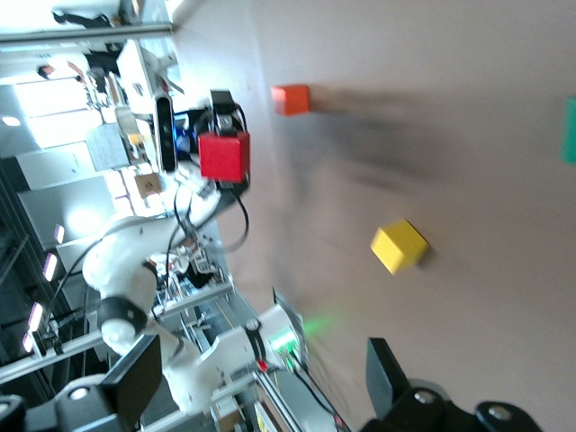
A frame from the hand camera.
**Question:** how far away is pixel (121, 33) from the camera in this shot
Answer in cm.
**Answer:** 122.1

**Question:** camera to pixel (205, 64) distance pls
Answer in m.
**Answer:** 1.088

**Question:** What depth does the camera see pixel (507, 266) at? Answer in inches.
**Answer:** 15.3

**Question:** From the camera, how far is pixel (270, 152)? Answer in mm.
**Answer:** 855

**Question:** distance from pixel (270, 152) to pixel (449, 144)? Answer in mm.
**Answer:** 512

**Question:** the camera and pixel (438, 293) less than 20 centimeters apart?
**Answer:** no

